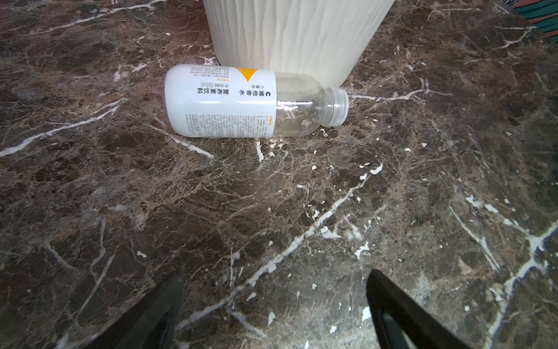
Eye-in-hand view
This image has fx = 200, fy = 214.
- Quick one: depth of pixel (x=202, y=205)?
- It's roughly 20.1cm from the lens.
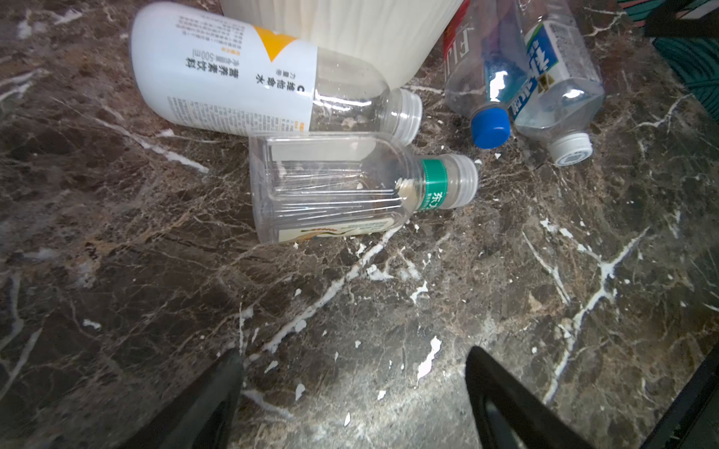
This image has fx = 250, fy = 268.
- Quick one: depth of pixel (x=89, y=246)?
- It's roughly 15.8cm from the lens.
